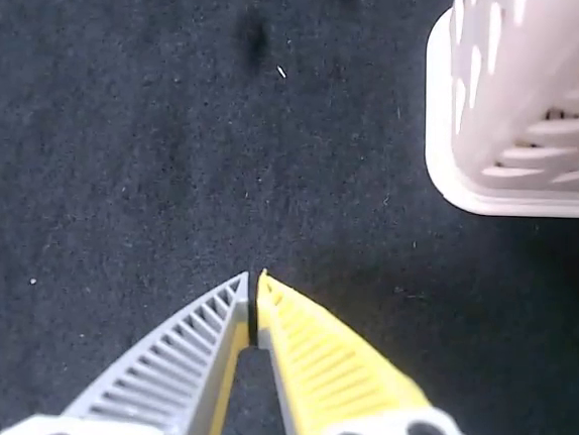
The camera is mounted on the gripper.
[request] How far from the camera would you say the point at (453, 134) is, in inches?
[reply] 5.5 in
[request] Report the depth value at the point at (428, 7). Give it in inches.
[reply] 6.3 in
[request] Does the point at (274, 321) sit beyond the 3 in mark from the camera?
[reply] yes
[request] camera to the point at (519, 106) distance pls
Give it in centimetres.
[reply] 9.2 cm
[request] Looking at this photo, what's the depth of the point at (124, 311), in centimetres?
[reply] 15.2 cm
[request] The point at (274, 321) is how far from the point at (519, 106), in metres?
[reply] 0.071 m
